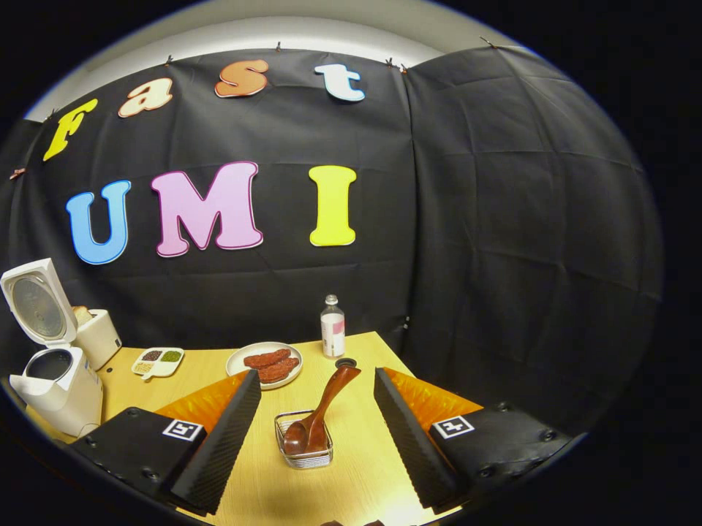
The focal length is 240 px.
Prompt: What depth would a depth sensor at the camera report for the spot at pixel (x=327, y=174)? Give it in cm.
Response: 76.4 centimetres

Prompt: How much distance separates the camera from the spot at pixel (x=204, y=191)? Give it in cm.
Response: 59.8 centimetres

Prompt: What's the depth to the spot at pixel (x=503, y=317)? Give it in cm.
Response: 63.9 centimetres

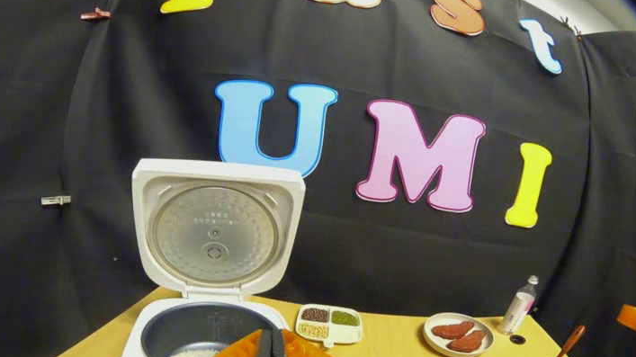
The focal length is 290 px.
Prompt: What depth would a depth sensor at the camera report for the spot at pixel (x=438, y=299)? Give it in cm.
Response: 72.5 centimetres

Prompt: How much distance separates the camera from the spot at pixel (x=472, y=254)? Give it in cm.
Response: 72.5 centimetres

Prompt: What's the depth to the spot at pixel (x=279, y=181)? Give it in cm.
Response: 39.4 centimetres

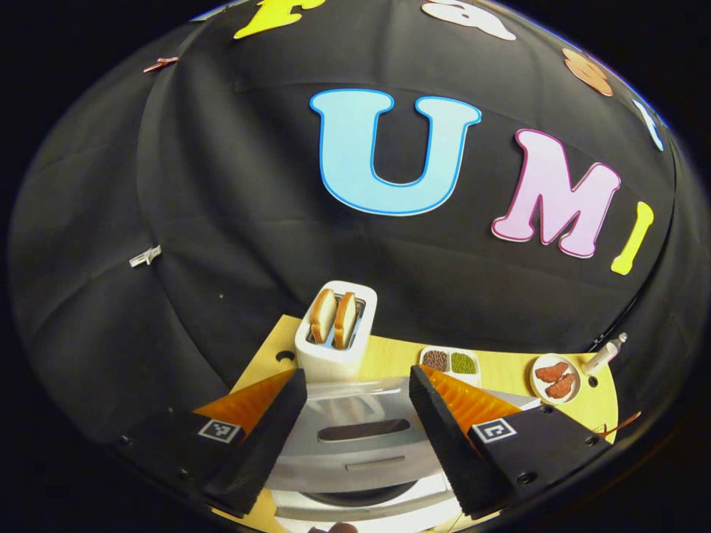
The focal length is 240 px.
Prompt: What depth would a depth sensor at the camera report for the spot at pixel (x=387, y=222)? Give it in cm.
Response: 49.6 centimetres

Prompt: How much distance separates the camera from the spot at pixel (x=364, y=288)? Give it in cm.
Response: 54.0 centimetres

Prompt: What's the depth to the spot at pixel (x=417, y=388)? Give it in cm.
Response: 13.4 centimetres

